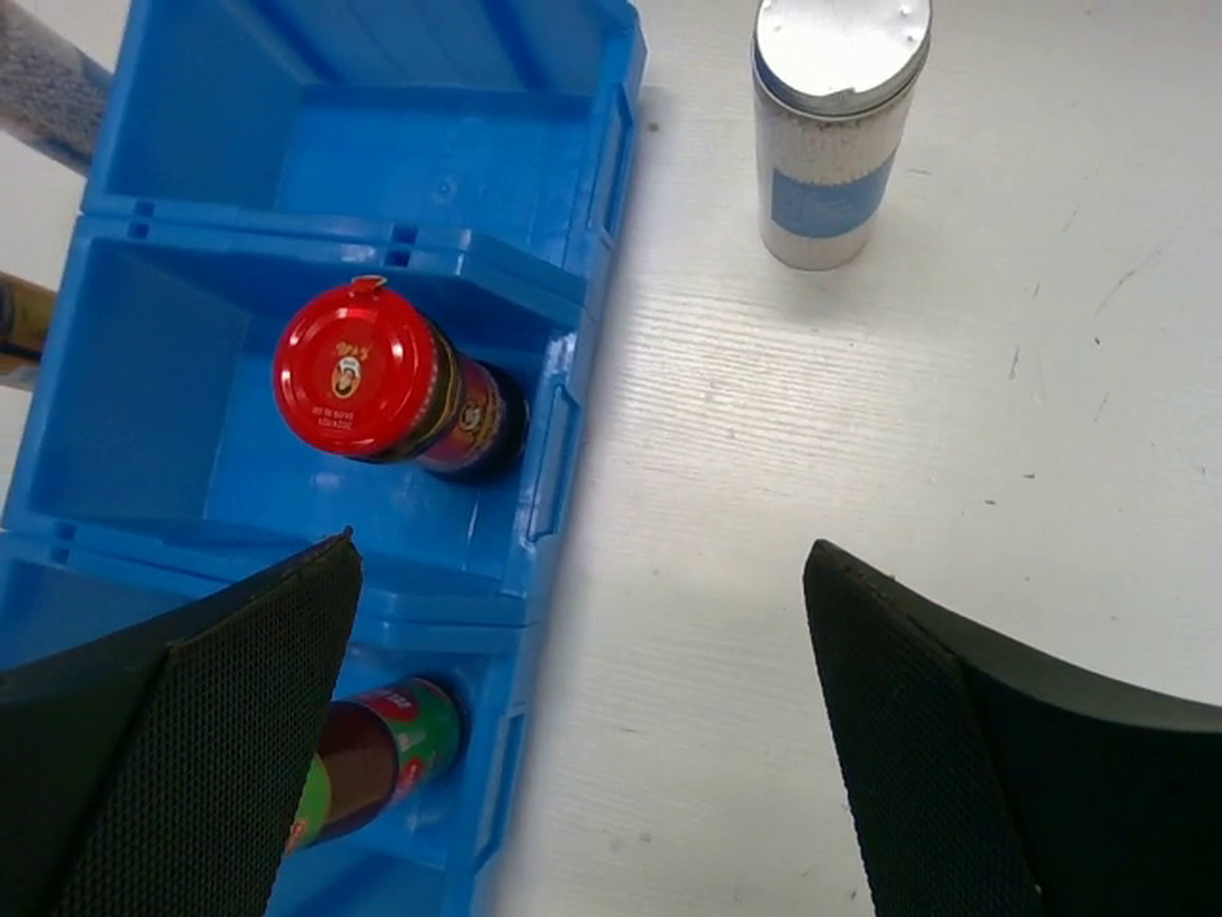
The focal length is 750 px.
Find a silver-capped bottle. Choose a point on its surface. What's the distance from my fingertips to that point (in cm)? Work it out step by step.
Where the fingertips would meet: pixel (579, 553), depth ≈ 14.9 cm
Silver-capped bottle: pixel (831, 153), depth ≈ 27.7 cm
Ahead = object depth - fingertip depth = 27.7 - 14.9 = 12.8 cm
Right of the fingertips ≈ 8.8 cm
Down from the fingertips ≈ -13.4 cm
Distance = √(ahead² + right² + down²) = √(12.8² + 8.8² + (-13.4)²) = 20.5 cm
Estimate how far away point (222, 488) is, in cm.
44.2
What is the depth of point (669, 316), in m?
0.402
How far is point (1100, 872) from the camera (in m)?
0.063
